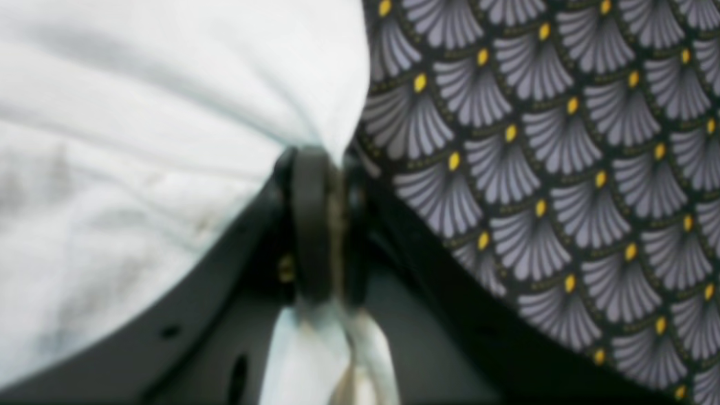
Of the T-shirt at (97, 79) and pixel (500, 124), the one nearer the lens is the T-shirt at (97, 79).
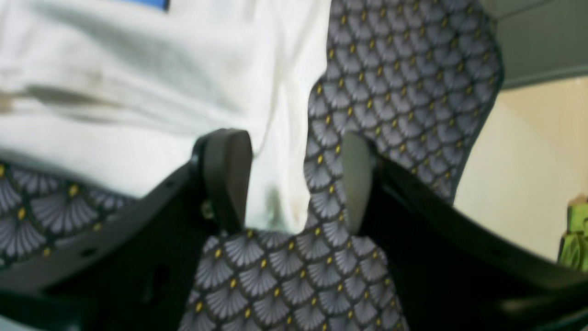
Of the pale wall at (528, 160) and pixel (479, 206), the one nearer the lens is pixel (479, 206).
